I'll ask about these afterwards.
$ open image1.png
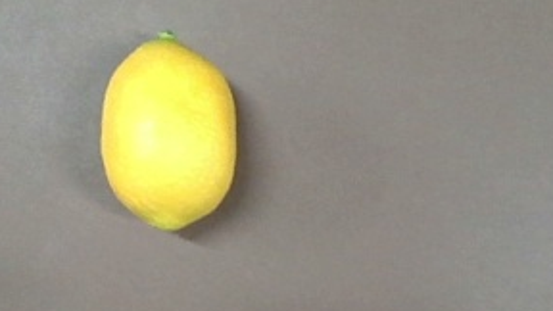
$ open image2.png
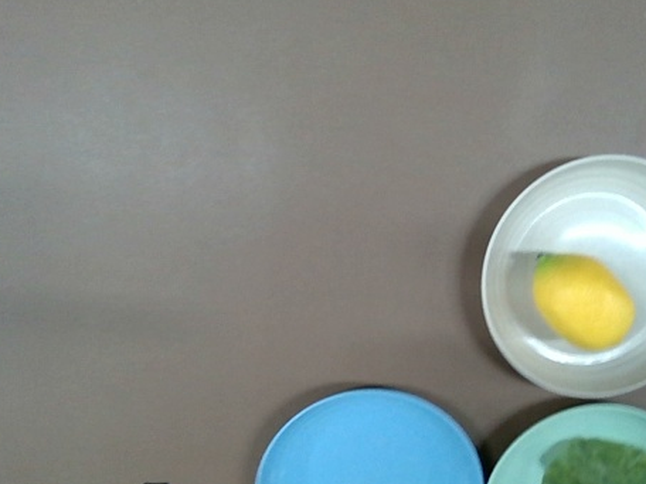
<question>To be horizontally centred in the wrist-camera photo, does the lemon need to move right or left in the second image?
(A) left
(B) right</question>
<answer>(A)</answer>
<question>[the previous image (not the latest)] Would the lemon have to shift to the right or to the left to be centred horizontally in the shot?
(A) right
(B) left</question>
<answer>(A)</answer>
